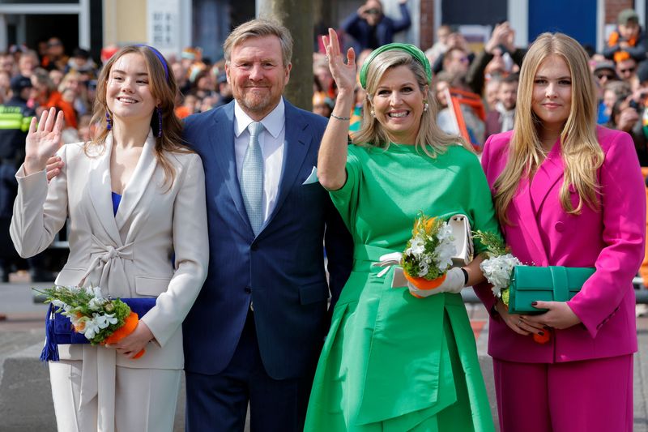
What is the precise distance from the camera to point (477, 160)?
319 inches

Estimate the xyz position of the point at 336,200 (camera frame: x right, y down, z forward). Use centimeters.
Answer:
(5, -6, 809)

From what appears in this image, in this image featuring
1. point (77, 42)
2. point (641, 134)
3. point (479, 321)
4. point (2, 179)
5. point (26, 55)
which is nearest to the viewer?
point (479, 321)

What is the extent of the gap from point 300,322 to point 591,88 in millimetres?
1540

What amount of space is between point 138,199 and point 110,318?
589mm

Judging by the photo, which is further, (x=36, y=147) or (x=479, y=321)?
(x=479, y=321)

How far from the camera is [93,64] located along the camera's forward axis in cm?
3016

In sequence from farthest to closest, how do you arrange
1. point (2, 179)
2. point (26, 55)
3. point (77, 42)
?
point (77, 42) → point (26, 55) → point (2, 179)

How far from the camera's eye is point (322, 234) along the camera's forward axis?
8.62 m

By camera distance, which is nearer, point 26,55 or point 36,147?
point 36,147

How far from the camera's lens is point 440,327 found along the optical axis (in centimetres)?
797

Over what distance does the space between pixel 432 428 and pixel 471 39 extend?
23461 mm

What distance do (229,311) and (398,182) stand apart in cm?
89

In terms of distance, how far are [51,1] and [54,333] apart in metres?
27.0

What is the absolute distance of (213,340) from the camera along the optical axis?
27.3 ft

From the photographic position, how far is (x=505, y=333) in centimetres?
820

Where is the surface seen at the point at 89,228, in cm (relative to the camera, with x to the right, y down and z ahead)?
(-93, 5, 812)

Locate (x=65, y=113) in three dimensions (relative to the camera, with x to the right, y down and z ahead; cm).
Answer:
(-313, -123, 2467)

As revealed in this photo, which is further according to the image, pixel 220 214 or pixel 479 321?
pixel 479 321

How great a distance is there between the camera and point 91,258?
8078 millimetres

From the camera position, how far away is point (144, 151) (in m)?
8.25

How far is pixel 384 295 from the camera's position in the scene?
7.99m

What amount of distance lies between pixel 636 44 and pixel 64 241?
294 inches
